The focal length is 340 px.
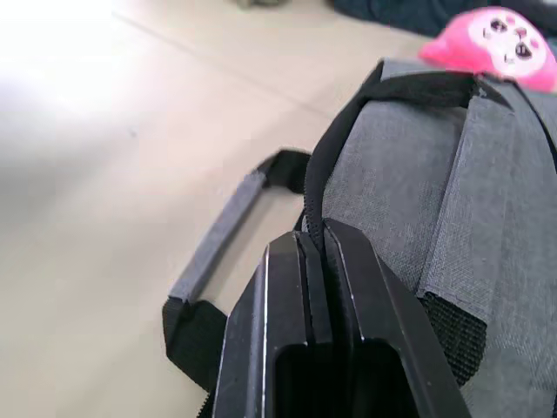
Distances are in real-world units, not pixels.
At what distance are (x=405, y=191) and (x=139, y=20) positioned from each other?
1.295 feet

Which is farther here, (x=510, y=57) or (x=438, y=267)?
(x=510, y=57)

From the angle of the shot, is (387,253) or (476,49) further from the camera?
(476,49)

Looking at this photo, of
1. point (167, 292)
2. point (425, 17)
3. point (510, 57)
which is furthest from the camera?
point (425, 17)

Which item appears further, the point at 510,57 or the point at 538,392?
the point at 510,57

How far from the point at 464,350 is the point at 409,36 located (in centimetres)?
38.3

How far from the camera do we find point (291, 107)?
29.2 centimetres

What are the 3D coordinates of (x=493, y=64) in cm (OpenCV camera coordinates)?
(16.9, -11.2, 26.8)

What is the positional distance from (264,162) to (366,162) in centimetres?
12.2

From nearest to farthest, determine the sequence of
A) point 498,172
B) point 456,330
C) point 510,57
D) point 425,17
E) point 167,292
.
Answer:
point 456,330
point 498,172
point 167,292
point 510,57
point 425,17

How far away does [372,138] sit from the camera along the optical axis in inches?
5.55

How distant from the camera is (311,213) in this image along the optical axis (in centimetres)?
10.3

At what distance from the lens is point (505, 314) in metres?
0.096

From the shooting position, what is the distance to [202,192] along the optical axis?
23.0 cm

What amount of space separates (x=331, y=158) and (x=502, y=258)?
2.62 inches

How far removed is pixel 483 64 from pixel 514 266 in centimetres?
23.0

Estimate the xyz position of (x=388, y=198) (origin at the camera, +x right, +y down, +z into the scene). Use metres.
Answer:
(0.038, -0.003, 0.120)

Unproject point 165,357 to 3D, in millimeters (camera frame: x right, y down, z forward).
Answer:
(-55, 73, 164)

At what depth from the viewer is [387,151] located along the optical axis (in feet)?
0.445

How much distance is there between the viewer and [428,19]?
376mm

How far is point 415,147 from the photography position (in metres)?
0.140

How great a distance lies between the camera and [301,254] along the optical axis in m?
0.076

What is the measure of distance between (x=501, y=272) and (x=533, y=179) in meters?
0.053
